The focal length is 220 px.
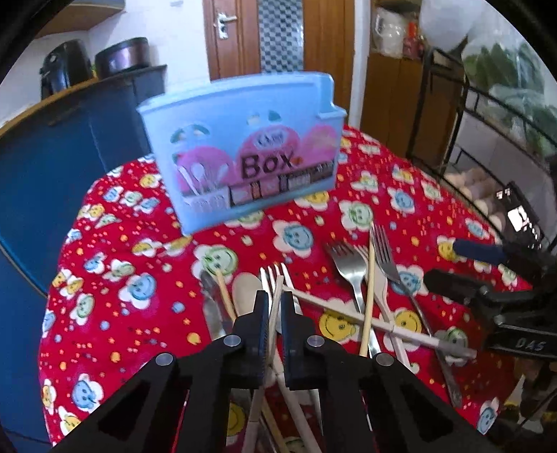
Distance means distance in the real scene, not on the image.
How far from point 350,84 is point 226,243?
4.709ft

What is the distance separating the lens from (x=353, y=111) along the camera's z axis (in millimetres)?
1278

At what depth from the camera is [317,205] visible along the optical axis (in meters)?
0.23

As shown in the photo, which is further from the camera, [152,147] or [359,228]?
[359,228]

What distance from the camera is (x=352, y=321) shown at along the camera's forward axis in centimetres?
14.3

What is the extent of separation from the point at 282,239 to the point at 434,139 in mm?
789

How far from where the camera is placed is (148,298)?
153 mm

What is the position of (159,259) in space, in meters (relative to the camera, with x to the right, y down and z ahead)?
(-0.110, 0.029, 0.182)

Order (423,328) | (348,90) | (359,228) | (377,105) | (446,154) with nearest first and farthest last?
1. (423,328)
2. (359,228)
3. (446,154)
4. (377,105)
5. (348,90)

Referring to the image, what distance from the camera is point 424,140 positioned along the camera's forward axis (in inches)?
26.45

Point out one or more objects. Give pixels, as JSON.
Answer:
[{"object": "pale chopstick", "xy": [277, 292]}]

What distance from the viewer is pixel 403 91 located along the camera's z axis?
29.15 inches

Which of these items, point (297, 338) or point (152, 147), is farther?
point (152, 147)

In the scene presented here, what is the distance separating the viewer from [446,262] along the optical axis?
0.17m

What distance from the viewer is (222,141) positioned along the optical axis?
0.545 ft

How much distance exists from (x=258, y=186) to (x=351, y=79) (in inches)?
54.32

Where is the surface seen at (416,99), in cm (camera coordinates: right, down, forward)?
(57.3, -54.1, 67.8)

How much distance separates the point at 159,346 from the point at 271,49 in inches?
55.25
